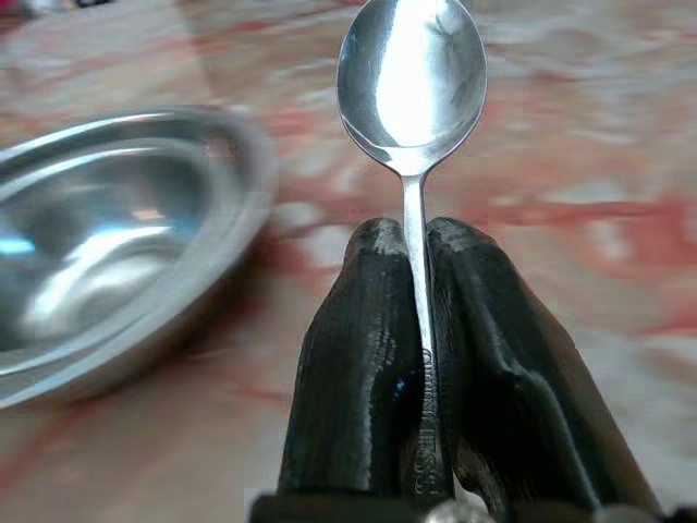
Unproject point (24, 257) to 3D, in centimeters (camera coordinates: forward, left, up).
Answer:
(16.8, 12.4, 0.0)

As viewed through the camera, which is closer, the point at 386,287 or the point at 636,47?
the point at 386,287

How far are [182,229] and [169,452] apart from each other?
85mm

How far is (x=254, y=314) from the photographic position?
16.1 centimetres

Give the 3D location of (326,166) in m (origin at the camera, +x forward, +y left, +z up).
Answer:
(0.229, 0.011, 0.047)

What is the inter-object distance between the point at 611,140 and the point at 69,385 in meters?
0.240

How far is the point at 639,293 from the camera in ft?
0.473

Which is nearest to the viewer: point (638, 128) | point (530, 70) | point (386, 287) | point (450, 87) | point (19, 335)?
point (386, 287)

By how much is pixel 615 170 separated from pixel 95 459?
0.739 ft

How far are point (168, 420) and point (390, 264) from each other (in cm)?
9.8

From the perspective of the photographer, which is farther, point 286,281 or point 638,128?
point 638,128

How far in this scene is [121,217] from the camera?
0.592ft

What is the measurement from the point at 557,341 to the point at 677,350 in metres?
0.096

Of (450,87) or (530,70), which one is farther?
(530,70)

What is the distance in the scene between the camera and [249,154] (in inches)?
6.39

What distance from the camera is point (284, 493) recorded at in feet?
0.199

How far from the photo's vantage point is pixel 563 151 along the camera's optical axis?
0.690 ft

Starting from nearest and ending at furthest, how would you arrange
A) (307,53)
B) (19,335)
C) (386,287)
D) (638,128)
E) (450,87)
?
1. (386,287)
2. (450,87)
3. (19,335)
4. (638,128)
5. (307,53)

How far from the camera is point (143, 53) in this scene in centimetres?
45.1

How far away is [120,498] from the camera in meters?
0.118

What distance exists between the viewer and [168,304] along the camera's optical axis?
0.114 metres

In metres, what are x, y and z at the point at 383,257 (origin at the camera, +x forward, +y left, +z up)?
(0.076, -0.006, 0.000)

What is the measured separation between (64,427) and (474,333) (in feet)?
0.445
